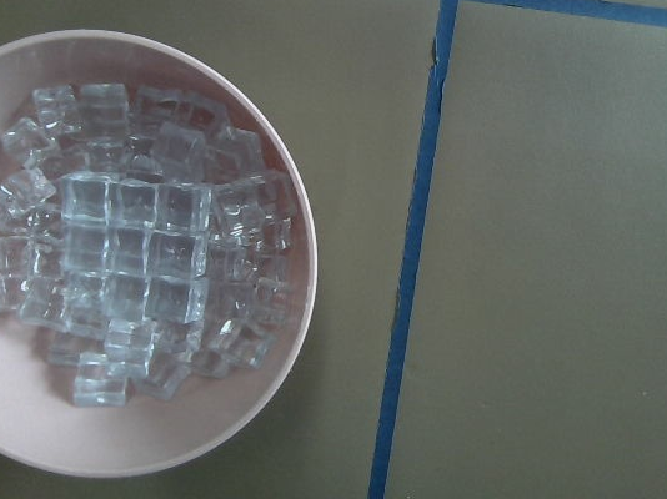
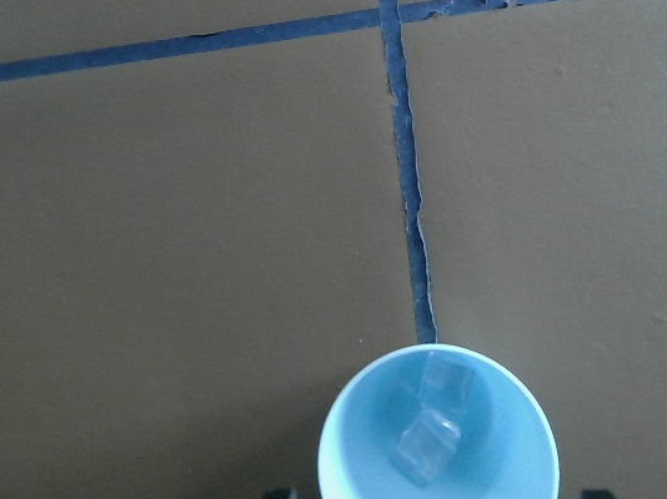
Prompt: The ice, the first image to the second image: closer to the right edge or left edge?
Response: right edge

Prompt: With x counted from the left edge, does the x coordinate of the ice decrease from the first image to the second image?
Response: no

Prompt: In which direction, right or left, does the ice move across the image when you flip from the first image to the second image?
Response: right

